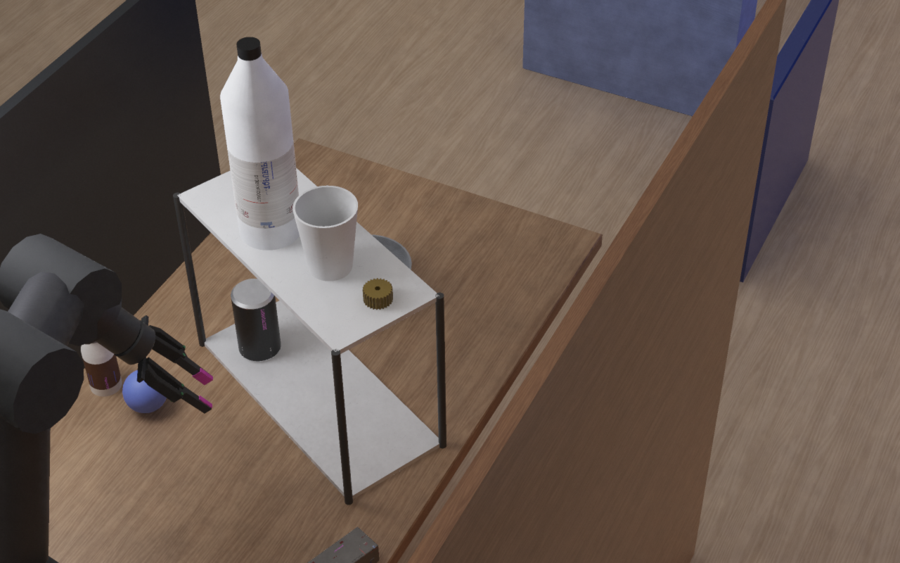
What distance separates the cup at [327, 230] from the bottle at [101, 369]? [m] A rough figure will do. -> 0.5
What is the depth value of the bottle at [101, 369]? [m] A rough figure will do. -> 2.3
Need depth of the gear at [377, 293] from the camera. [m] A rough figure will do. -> 2.0
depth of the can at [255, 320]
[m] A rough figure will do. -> 2.3
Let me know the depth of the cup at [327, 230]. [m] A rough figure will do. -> 2.0
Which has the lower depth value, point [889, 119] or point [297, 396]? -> point [297, 396]
